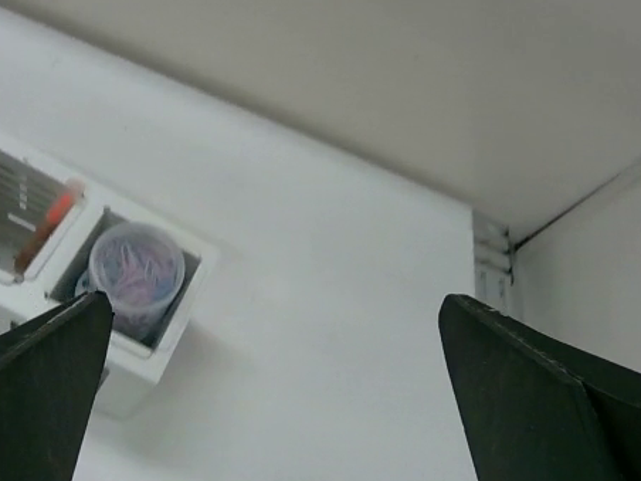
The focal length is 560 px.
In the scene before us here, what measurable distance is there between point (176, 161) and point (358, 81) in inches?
8.28

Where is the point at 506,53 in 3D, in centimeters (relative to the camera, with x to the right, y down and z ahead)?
(18.1, -18.3, 55.5)

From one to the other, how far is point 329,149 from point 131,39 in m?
0.256

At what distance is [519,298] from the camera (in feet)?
2.440

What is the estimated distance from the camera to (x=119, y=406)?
0.399 m

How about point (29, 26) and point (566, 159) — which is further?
point (566, 159)

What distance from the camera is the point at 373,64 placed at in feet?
1.901

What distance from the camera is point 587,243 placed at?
701mm

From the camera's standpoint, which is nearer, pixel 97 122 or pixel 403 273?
pixel 97 122

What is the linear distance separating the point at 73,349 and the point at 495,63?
539 millimetres

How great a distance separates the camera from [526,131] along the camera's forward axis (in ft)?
2.090

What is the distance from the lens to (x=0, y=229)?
42.6 cm

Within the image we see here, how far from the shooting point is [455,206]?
727mm

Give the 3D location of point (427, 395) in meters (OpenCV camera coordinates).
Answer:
(0.107, 0.155, 0.576)

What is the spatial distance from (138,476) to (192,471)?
4.2 centimetres

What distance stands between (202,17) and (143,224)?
294 mm

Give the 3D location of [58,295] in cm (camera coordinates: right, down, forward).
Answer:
(-16.5, 3.5, 34.0)

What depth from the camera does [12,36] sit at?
541mm

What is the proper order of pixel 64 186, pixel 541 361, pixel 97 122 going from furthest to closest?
pixel 97 122, pixel 64 186, pixel 541 361

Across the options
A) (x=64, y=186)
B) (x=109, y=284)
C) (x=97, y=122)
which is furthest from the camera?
(x=97, y=122)

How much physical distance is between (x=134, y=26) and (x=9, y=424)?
1.829 ft

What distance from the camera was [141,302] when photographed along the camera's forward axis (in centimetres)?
33.4

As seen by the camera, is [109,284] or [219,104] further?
[219,104]
